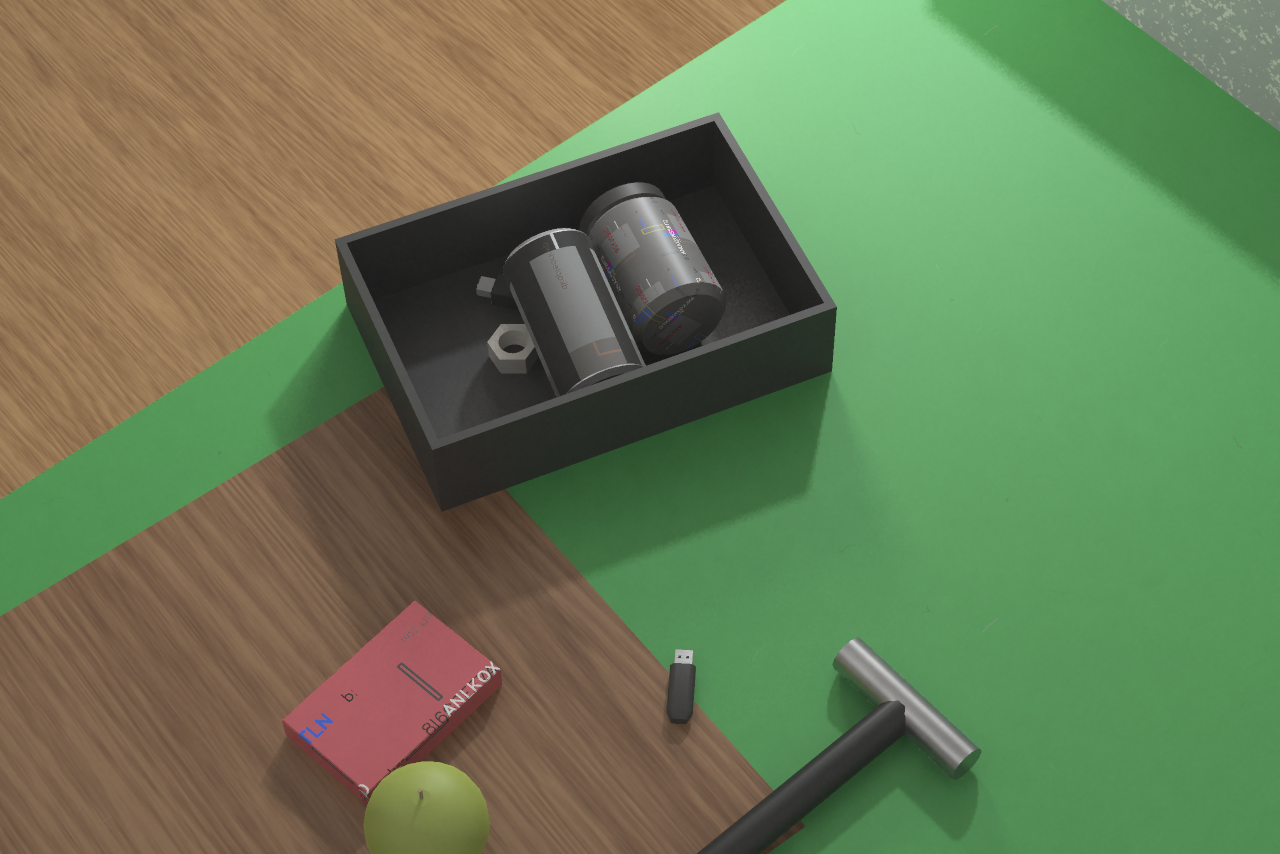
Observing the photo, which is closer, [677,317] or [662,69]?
[677,317]

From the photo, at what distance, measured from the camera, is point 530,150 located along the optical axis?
2.929 m

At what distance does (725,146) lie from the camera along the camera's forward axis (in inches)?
71.42

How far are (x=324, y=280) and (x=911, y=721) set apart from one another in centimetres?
139.2

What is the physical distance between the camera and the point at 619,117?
1923 mm

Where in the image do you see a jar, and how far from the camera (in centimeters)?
(654, 268), 173.7 centimeters

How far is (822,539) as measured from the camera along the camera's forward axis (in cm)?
169.4

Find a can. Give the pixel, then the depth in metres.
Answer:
(570, 310), 1.715 metres

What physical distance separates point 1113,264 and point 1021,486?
0.215 m

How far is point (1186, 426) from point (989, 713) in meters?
0.277

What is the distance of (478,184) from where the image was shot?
2.900m

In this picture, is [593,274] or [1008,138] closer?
[593,274]

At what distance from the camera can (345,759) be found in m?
1.578

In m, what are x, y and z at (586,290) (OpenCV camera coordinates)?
(-0.037, -0.095, 1.724)

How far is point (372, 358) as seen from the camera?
1.785 meters

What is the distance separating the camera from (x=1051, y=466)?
1.726m

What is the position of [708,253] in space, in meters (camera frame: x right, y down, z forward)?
(0.051, -0.129, 1.839)

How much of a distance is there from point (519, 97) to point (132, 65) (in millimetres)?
479
